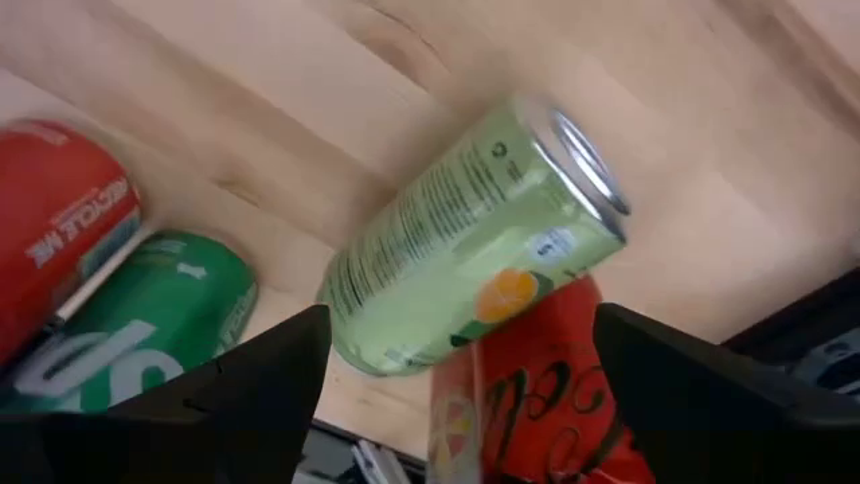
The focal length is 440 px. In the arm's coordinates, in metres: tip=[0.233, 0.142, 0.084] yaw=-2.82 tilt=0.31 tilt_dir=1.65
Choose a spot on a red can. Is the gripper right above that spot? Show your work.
Red can: at (556, 438)
Going straight down, the gripper lands at: (469, 242)
Error right in the image ≈ 0.033 m
Error up in the image ≈ -0.058 m
Image right, in the arm's axes = (cos(yaw), sin(yaw)) = (cos(-2.82), sin(-2.82)) = (-0.949, -0.316)
Image up, in the arm's axes = (-sin(yaw), cos(yaw)) = (0.316, -0.949)
Move = error right × image right + error up × image up = 0.033 × (-0.949, -0.316) + (-0.058) × (0.316, -0.949) = (-0.050, 0.045) m
New position = tip + move = (0.233, 0.142) + (-0.050, 0.045) = (0.183, 0.187) m
Length of the move = √((-0.050)² + 0.045²) = 0.067 m
Lined up (within 0.02 m)? 0.067 ≥ 0.02, so no
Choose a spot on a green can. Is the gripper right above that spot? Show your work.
Green can: at (163, 317)
Going straight down, the gripper lands at: (469, 242)
Error right in the image ≈ -0.119 m
Error up in the image ≈ -0.048 m
Image right, in the arm's axes = (cos(yaw), sin(yaw)) = (cos(-2.82), sin(-2.82)) = (-0.949, -0.316)
Image up, in the arm's axes = (-sin(yaw), cos(yaw)) = (0.316, -0.949)
Move = error right × image right + error up × image up = -0.119 × (-0.949, -0.316) + (-0.048) × (0.316, -0.949) = (0.098, 0.083) m
New position = tip + move = (0.233, 0.142) + (0.098, 0.083) = (0.331, 0.225) m
Length of the move = √(0.098² + 0.083²) = 0.128 m
Lined up (within 0.02 m)? 0.128 ≥ 0.02, so no
